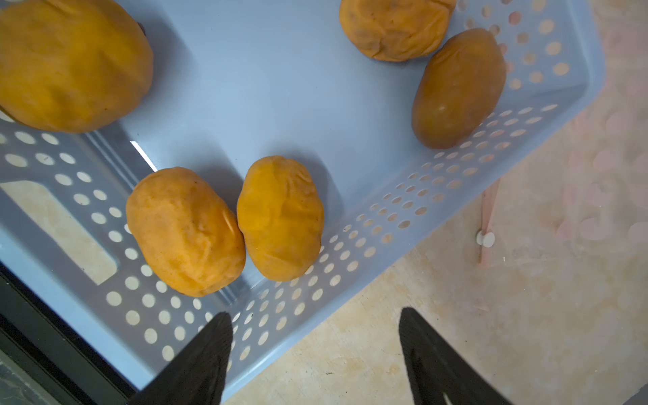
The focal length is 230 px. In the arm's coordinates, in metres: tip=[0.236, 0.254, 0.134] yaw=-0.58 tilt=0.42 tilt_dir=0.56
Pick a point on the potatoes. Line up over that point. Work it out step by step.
Potatoes: at (280, 216)
Going straight down, the gripper lands at: (300, 262)
Gap right in the image ≈ -0.013 m
Gap up in the image ≈ 0.032 m
Image right, in the arm's axes = (cos(yaw), sin(yaw)) = (cos(-0.58), sin(-0.58)) = (0.836, -0.548)
Image up, in the arm's axes = (-sin(yaw), cos(yaw)) = (0.548, 0.836)
Move = gap right · image right + gap up · image up = -0.013 · (0.836, -0.548) + 0.032 · (0.548, 0.836) = (0.007, 0.034) m
Target = tip + move = (0.236, 0.254) + (0.007, 0.034) = (0.243, 0.288) m
Length of the move = √(0.007² + 0.034²) = 0.035 m
Lined up before the move (within 0.02 m)? 0.035 ≥ 0.02, so no
